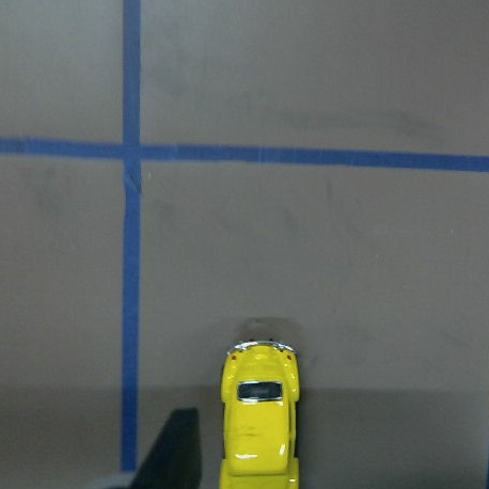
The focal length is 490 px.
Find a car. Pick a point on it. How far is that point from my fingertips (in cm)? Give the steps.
Where the fingertips would meet: at (348, 420), depth ~ 16.0 cm
Car: at (259, 379), depth ~ 27.7 cm
Forward = object depth - fingertip depth = 27.7 - 16.0 = 11.7 cm
Right of the fingertips ~ -4.2 cm
Down from the fingertips ~ 2.1 cm
Total distance = sqrt(forward**2 + right**2 + down**2) = sqrt(11.7**2 + (-4.2)**2 + 2.1**2) = 12.6 cm
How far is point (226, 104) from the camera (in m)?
0.298
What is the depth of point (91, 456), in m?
0.310
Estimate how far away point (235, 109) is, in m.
0.298
